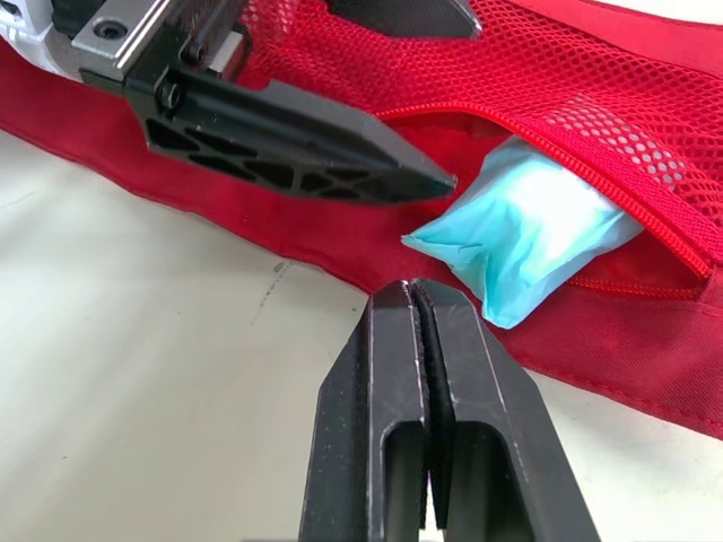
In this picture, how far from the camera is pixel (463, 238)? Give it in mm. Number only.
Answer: 122
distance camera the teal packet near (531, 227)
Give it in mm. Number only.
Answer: 115
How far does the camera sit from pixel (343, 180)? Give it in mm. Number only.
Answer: 116
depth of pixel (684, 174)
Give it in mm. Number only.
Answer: 131
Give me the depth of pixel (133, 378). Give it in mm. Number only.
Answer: 123
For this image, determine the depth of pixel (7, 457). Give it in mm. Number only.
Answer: 113
